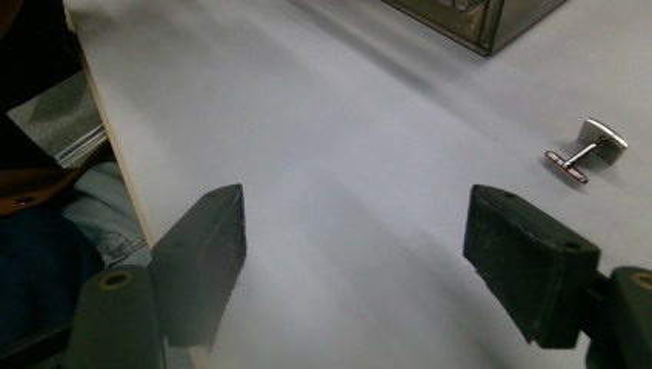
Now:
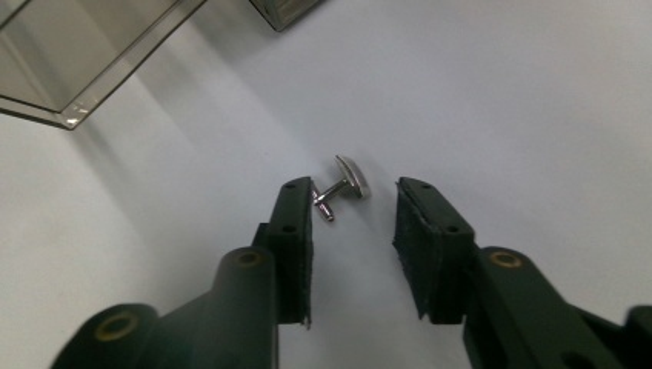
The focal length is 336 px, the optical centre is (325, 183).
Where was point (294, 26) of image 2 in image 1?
[496, 55]
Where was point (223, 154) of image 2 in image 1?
[452, 144]
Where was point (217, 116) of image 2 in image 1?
[441, 117]
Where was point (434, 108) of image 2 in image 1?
out of view
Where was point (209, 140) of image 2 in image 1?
[437, 135]
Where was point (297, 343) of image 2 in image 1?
hidden
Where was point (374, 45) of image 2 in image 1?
[572, 60]
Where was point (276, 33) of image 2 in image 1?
[482, 58]
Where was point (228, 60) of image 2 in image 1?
[443, 81]
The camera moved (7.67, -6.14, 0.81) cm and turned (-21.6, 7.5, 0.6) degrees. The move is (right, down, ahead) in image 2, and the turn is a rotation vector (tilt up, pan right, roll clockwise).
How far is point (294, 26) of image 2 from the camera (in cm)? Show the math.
In image 1: (496, 55)
Lens distortion: small
With the camera's turn undone = (496, 55) rotated by (21.6, -7.5, -0.6) degrees = (476, -110)
Shift in x = 476 - 294 = 182 px
Pixels from centre = 476 - 325 = 151 px
Depth = (focal length * move right - pixels from centre * move ahead) / shift = (336 * 7.67 - 151 * 0.81) / 182 = (2577.12 - 122.31) / 182 = 2454.81 / 182 = 13.5 cm
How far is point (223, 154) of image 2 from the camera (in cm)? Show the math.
In image 1: (452, 144)
Lens distortion: small
With the camera's turn undone = (452, 144) rotated by (21.6, -7.5, -0.6) degrees = (415, 6)
Shift in x = 415 - 223 = 192 px
Pixels from centre = 415 - 325 = 90 px
Depth = (focal length * move right - pixels from centre * move ahead) / shift = (336 * 7.67 - 90 * 0.81) / 192 = (2577.12 - 72.9) / 192 = 2504.22 / 192 = 13.0 cm
